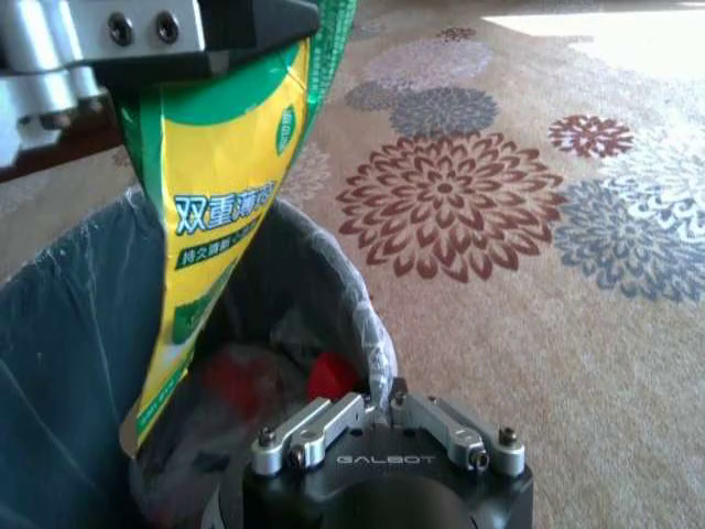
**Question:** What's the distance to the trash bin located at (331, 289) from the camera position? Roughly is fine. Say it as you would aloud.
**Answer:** one hundred ninety-eight millimetres

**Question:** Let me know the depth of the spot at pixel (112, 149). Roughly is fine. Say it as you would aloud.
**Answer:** one thousand four hundred seventy-seven millimetres

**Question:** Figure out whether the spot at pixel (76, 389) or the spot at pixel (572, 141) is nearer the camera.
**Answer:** the spot at pixel (76, 389)

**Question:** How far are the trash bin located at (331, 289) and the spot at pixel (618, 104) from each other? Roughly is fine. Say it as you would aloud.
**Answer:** one thousand two hundred eighty-nine millimetres

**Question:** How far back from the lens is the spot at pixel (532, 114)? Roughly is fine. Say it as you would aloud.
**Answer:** one thousand one hundred fifty millimetres

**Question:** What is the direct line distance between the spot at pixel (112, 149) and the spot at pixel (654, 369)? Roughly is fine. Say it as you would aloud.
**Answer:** one thousand eight hundred five millimetres

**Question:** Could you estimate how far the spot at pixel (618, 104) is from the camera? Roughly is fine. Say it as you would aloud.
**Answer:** one thousand one hundred seven millimetres

